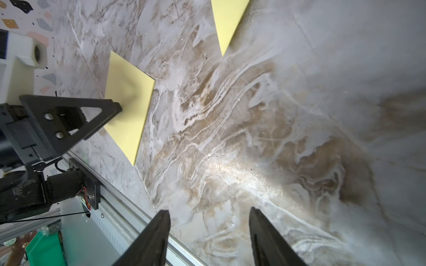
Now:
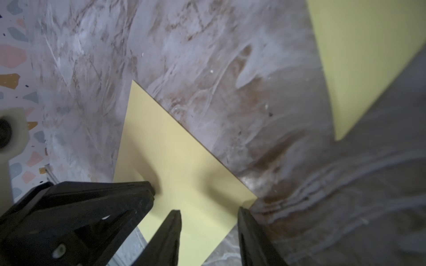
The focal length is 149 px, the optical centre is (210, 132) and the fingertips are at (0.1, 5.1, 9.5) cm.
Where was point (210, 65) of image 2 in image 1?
[181, 36]
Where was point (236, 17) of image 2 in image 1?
[193, 11]
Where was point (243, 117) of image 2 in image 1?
[195, 62]
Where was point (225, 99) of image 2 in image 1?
[188, 54]
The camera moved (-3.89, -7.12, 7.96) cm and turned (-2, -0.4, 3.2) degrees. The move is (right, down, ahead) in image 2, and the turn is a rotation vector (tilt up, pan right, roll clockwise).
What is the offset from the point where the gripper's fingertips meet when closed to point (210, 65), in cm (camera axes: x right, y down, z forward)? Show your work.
In image 1: (181, 36)
Lens distortion: small, but non-square pixels can throw off triangulation
Estimated depth ≈ 9.5 cm
Right of the camera ≈ 0.0 cm
Down from the camera ≈ -4.0 cm
Offset = (right, down, depth) − fingertips = (0.0, -4.0, 9.5) − (0.1, 5.1, 9.5) = (-0.1, -9.1, 0.0) cm
Would closing now pinch that exact spot? no
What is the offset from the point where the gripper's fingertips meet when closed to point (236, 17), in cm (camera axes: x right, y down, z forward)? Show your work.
In image 1: (193, 11)
Lens distortion: small
With the camera's turn undone = (193, 11) rotated by (2, 0.4, -3.2) degrees = (186, 3)
Disparity in x = 186 − 236 = -50 px
Pixels from centre = 186 − 210 = -24 px
Depth = (focal length × move right − pixels from centre × move ahead) ÷ disparity = (149 × (-3.89) − (-24) × 7.96) ÷ (-50) = (-579.61 − (-191.04)) ÷ (-50) = -388.57 ÷ (-50) = 7.8 cm
Right of the camera ≈ 1.4 cm
Down from the camera ≈ -5.6 cm
Offset = (right, down, depth) − fingertips = (1.4, -5.6, 7.8) − (0.1, 5.1, 9.5) = (1.3, -10.7, -1.7) cm
Would closing now pinch that exact spot? no
